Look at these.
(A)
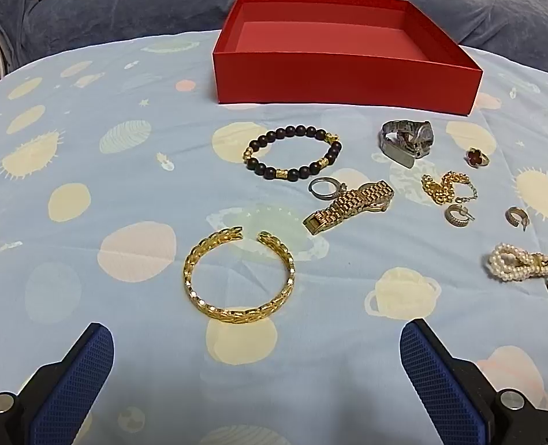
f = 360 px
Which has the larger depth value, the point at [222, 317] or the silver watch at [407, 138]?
The silver watch at [407, 138].
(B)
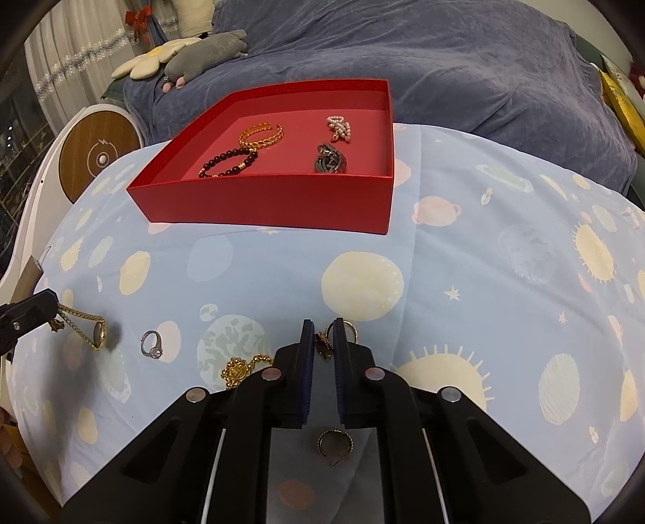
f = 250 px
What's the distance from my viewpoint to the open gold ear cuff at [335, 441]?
Around 0.100 meters.
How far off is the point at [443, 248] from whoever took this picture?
Around 0.157 meters.
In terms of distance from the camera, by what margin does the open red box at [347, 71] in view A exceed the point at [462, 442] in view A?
Around 0.214 meters.
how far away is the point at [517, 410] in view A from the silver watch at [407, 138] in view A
Around 0.231 meters.
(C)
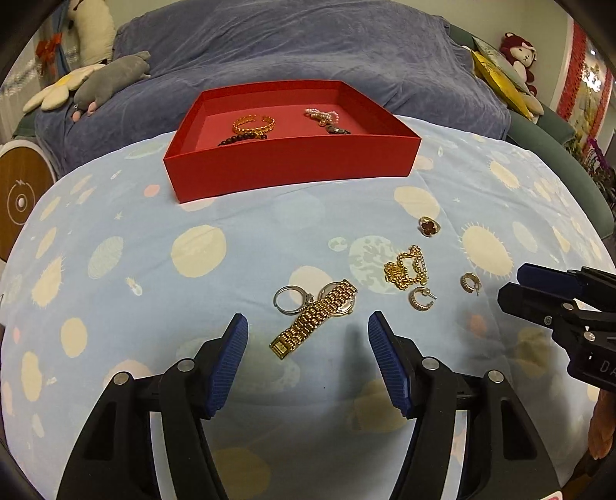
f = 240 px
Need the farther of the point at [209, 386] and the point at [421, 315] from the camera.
The point at [421, 315].
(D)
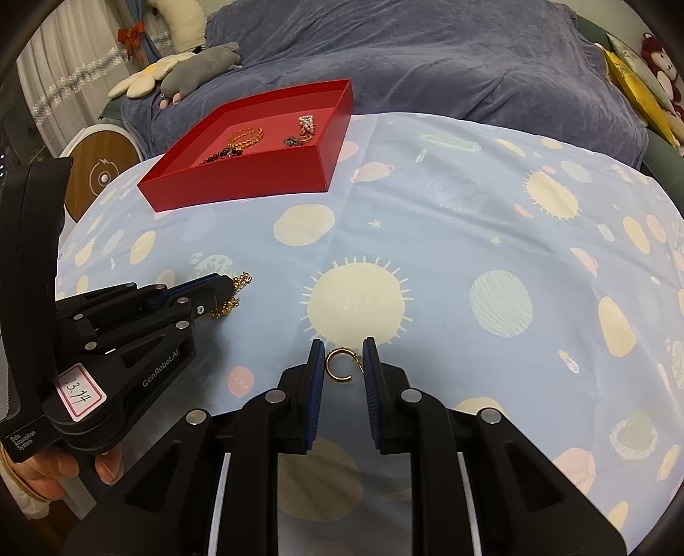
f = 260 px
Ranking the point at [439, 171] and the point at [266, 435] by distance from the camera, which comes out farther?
The point at [439, 171].
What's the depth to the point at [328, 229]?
Around 0.202 meters.
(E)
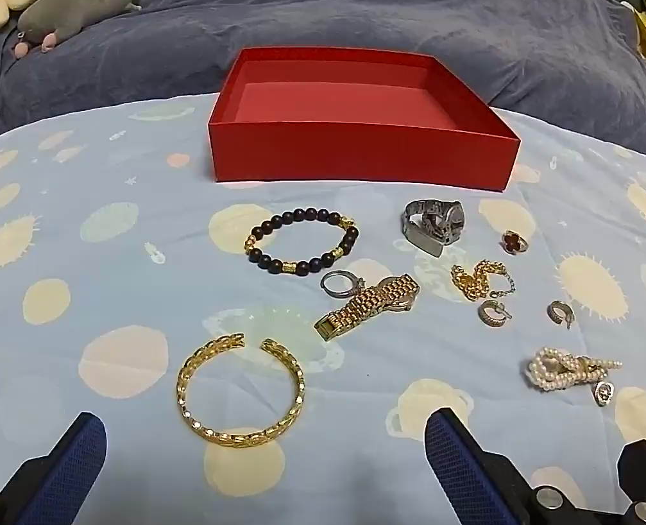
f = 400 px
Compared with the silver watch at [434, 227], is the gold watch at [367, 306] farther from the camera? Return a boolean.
False
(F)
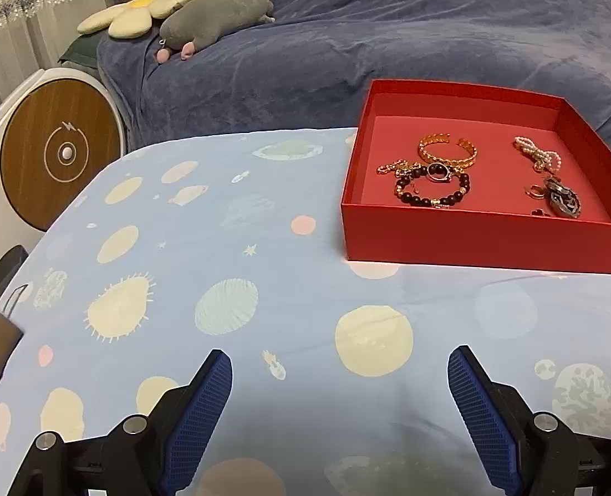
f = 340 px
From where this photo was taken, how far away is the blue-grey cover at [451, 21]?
Around 0.784 meters.
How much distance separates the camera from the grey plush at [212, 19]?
Around 0.883 meters.
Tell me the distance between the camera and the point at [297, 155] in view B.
Around 0.245 meters.
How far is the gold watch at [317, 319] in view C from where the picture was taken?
Around 0.140 meters.
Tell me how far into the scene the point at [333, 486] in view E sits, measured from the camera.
Around 0.144 meters.
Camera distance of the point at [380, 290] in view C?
Around 0.154 meters.
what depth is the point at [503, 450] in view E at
Around 0.157 meters.
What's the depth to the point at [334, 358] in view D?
Around 0.144 meters.
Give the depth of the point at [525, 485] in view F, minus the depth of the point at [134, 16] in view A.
-0.752 meters.
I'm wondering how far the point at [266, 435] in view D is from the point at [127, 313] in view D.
Around 0.128 meters.
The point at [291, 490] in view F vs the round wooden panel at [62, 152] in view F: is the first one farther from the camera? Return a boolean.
False
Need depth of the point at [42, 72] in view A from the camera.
Around 0.404 meters.
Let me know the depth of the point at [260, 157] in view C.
Around 0.183 meters.
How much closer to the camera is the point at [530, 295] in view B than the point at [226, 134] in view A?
0.148 meters.
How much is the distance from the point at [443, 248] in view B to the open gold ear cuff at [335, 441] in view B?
Around 0.138 meters.
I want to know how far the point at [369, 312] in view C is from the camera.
Around 0.145 meters.
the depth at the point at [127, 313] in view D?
Around 0.120 meters.
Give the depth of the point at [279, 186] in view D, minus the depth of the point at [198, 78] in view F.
-0.628 meters.
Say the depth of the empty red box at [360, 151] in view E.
Around 0.289 meters.
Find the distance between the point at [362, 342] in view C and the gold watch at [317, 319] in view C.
Around 0.030 meters.
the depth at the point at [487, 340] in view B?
Around 0.117 meters.
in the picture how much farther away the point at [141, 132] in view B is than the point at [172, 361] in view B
Around 0.681 meters.
